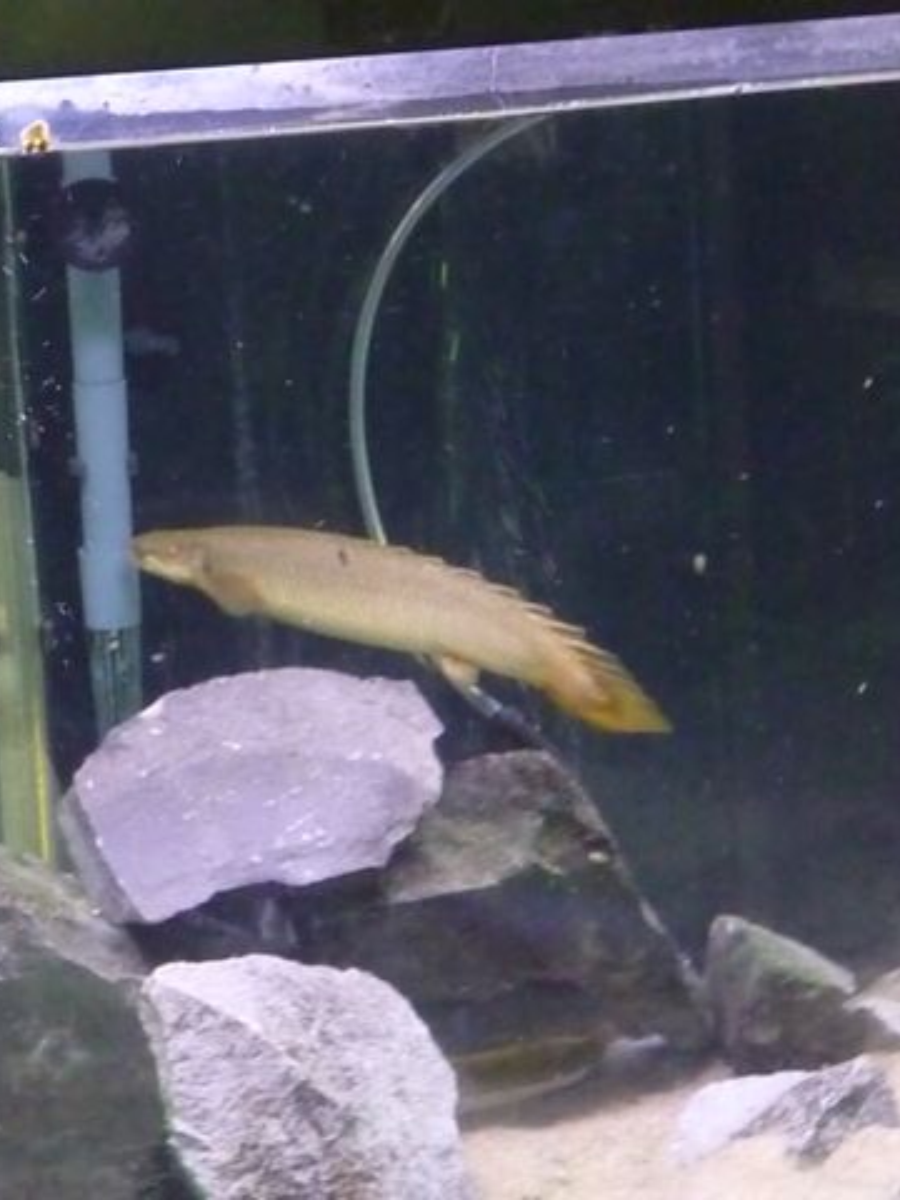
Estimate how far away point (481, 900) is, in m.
1.310
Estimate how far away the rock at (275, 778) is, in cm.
132.0
